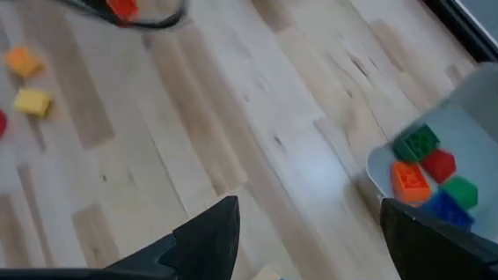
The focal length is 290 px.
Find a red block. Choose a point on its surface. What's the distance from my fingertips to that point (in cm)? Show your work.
Where the fingertips would meet: pixel (313, 209), depth ≈ 10.9 cm
Red block: pixel (438, 163), depth ≈ 34.3 cm
Forward = object depth - fingertip depth = 34.3 - 10.9 = 23.4 cm
Right of the fingertips ≈ 17.4 cm
Down from the fingertips ≈ -1.5 cm
Total distance = √(forward² + right² + down²) = √(23.4² + 17.4² + (-1.5)²) = 29.2 cm
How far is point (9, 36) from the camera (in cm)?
44.0
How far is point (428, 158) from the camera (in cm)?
34.8
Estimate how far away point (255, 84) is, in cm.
40.4
